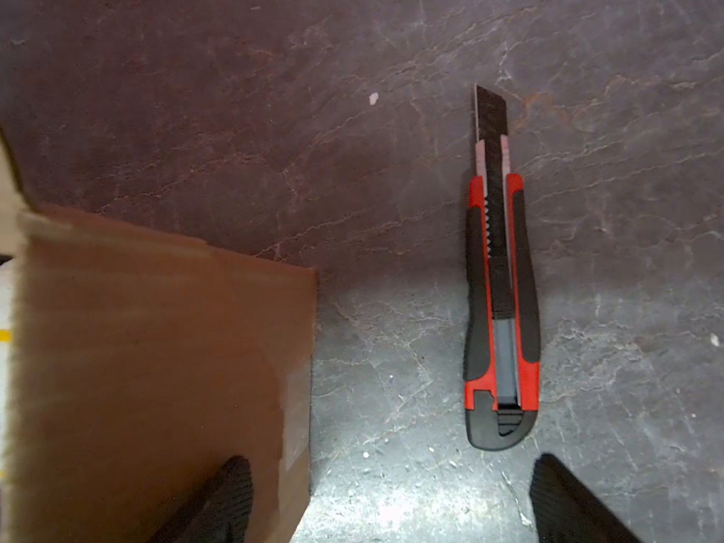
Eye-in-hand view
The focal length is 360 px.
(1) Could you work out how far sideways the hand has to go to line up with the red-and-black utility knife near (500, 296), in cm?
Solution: Right by 6.4 cm.
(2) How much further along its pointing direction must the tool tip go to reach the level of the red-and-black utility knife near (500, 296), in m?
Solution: 0.105 m.
